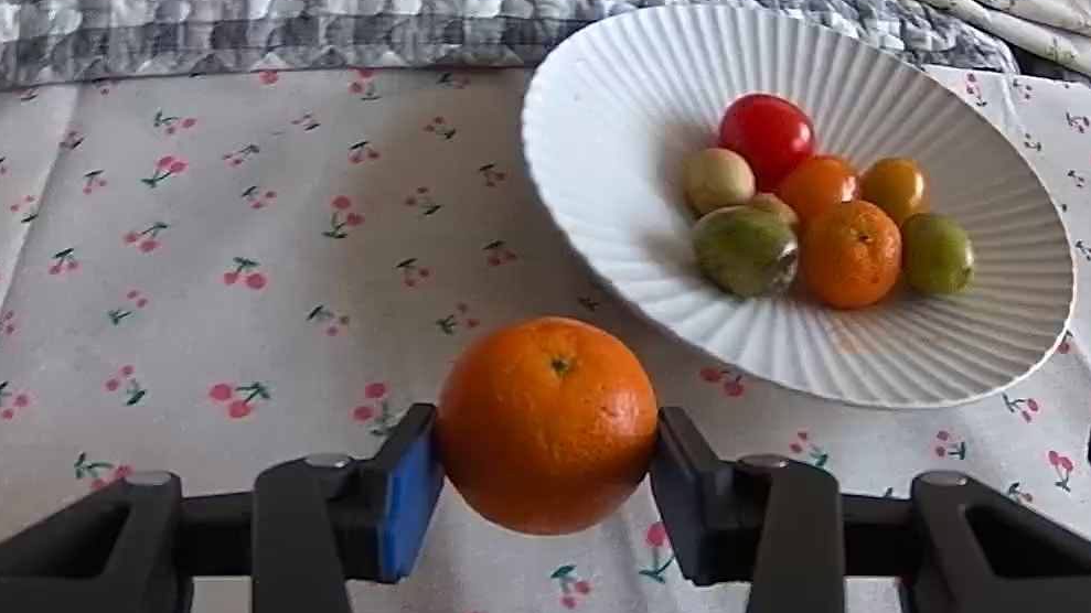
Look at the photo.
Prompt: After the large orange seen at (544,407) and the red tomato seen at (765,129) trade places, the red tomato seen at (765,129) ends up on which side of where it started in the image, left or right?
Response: left

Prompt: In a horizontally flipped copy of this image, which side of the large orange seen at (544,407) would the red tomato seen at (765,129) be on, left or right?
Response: left

